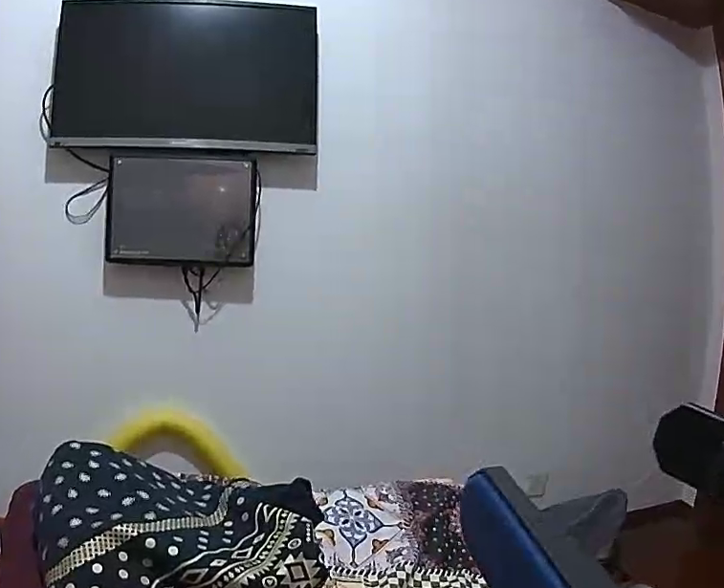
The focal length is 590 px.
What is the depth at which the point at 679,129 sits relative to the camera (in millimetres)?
1951

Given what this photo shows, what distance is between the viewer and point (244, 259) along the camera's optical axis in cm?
146.8

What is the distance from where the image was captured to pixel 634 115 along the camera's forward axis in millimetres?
1877

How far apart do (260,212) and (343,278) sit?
0.949 feet

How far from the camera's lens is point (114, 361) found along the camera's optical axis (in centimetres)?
145.2

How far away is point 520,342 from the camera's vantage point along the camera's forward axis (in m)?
1.791

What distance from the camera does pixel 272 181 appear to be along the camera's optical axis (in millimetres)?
1535

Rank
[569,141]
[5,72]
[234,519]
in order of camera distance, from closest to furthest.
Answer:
[234,519] < [5,72] < [569,141]

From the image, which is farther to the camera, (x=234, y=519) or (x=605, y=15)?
(x=605, y=15)

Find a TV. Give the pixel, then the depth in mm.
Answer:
[185,74], 1390 mm

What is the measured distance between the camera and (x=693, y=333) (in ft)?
6.668

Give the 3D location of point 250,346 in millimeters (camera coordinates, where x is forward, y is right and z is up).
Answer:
(1554, -300, -142)

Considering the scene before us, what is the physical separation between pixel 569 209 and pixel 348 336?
2.741 ft

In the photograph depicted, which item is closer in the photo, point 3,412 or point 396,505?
point 396,505

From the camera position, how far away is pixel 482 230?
1.722m

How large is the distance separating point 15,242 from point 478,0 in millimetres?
1563

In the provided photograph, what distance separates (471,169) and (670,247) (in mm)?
891

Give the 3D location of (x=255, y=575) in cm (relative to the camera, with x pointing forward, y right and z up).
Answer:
(40.1, -7.1, -21.2)
